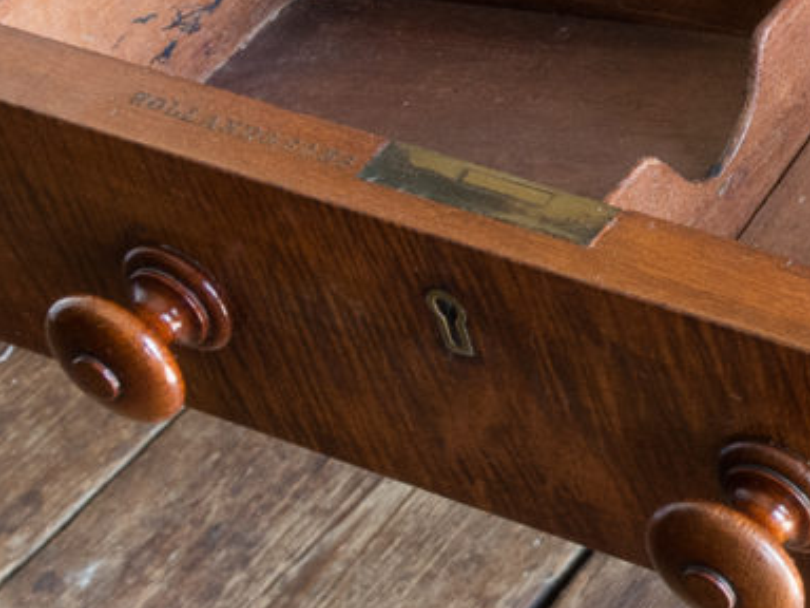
How far back from the lens is the surface at (792, 302)? Answer in inches. Format: JSON
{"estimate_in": 42.0}
How far is the brass label at (488, 193) from the drawer front at (587, 370)? Answer in inches. Format: JSON
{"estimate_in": 2.2}
Need to know how much deeper the surface at (245, 516) is than the drawer front at (587, 370). Answer in inches. Format: JSON
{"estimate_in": 41.0}
What's the length of the vector from the surface at (230, 248) to the surface at (792, 302)? Answer in inches. Format: JSON
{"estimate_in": 7.2}
I'm checking: the brass label further than 30 in from the camera? Format: JSON
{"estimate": true}
Say how far the surface at (245, 516) is from the surface at (416, 419). Answer in inches. Format: JSON
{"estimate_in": 40.2}
distance from camera to the surface at (416, 419)? Answer in inches. Format: JSON
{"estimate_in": 45.9}
